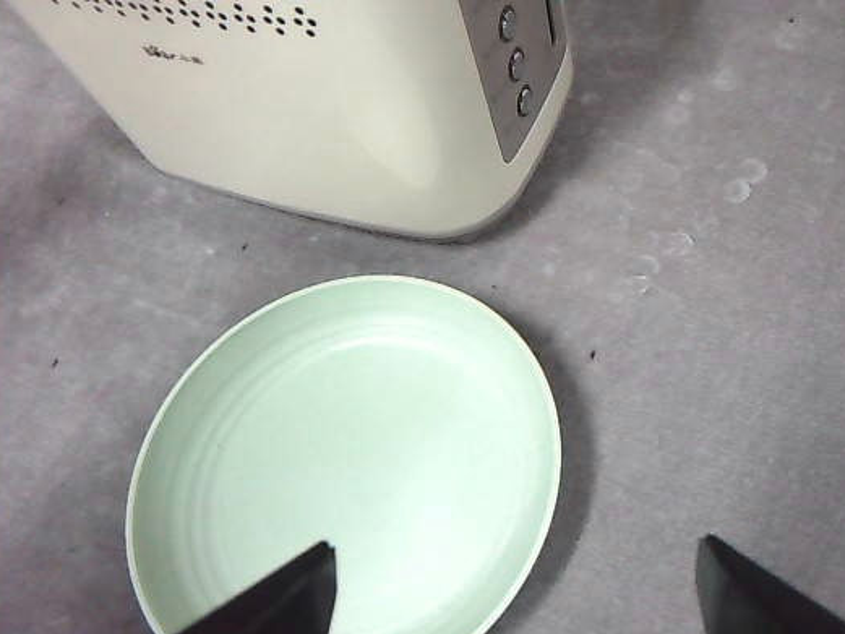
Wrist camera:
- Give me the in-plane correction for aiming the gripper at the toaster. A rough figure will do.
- Left 5 cm, then up 7 cm.
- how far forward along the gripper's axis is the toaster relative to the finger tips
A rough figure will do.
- Approx. 22 cm.
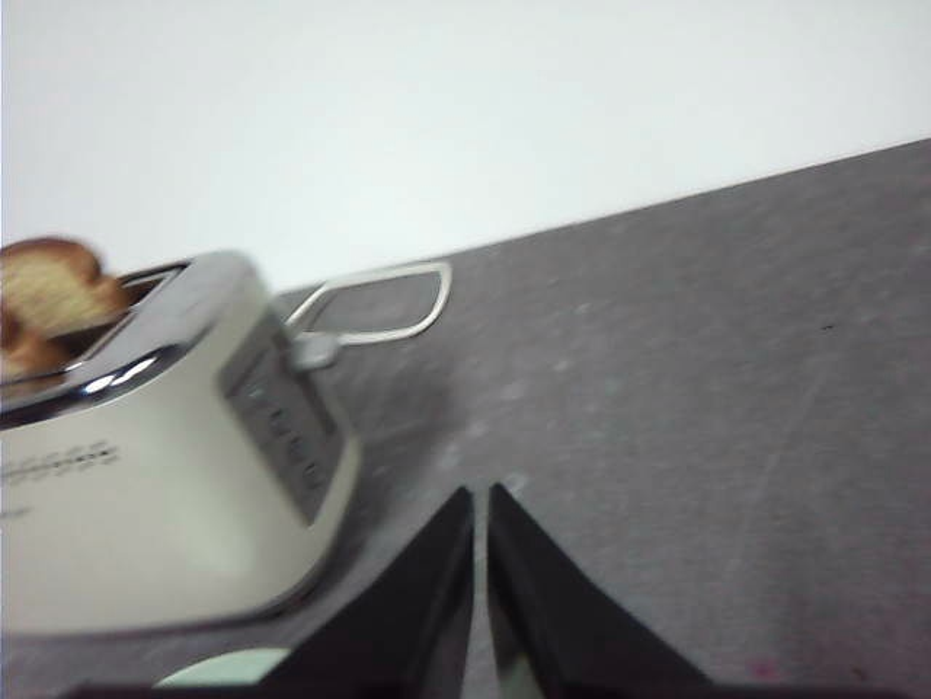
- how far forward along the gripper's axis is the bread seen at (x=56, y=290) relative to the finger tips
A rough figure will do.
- Approx. 26 cm.
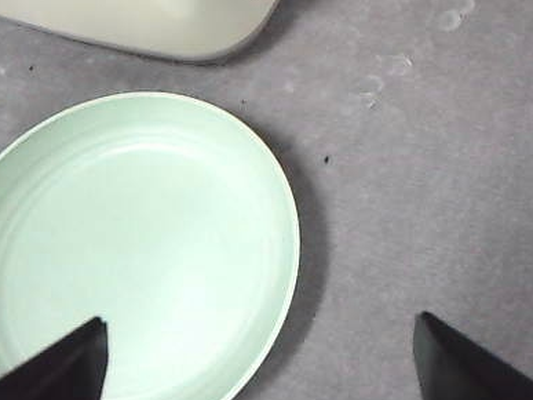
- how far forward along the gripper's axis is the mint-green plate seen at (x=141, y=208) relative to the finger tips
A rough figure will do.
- Approx. 22 cm.
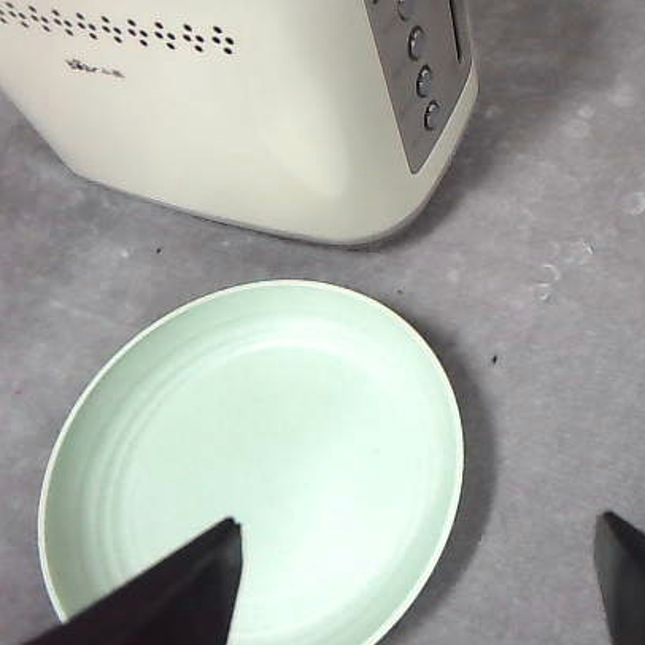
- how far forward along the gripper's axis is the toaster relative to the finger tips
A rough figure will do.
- Approx. 22 cm.
